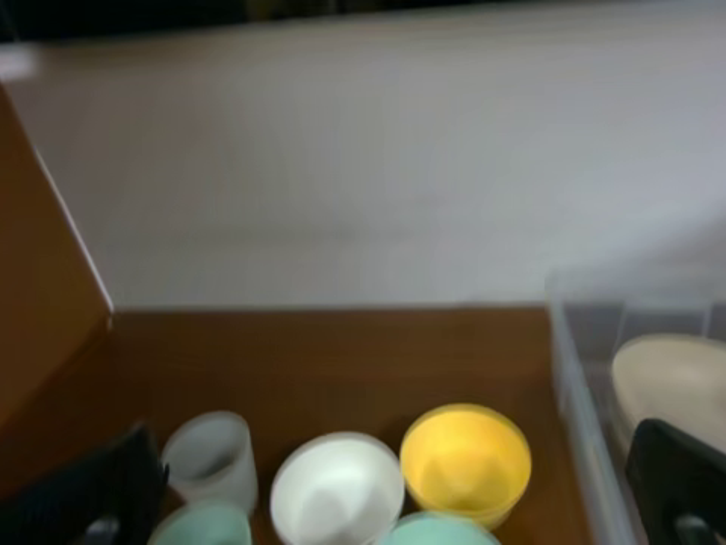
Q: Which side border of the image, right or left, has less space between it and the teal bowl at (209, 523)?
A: left
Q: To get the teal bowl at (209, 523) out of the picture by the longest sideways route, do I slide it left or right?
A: right
